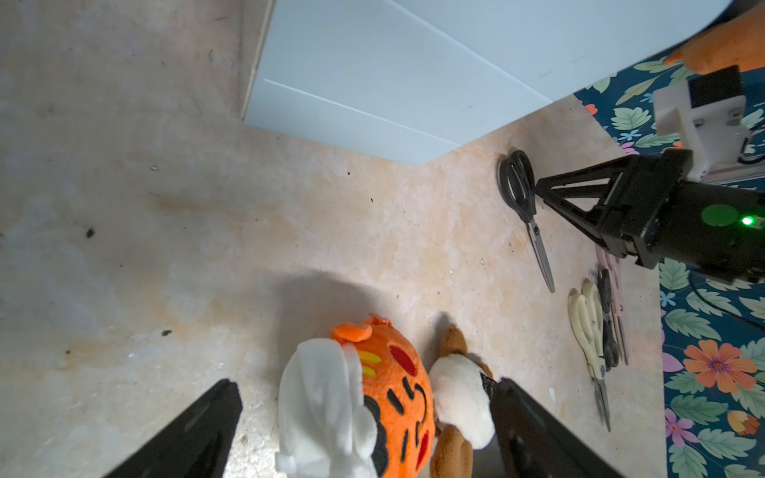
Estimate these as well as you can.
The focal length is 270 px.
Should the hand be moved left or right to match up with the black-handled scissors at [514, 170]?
right
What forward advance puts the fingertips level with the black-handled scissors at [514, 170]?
roughly 9.2 in
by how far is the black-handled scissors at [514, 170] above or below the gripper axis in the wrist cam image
0.8 in up
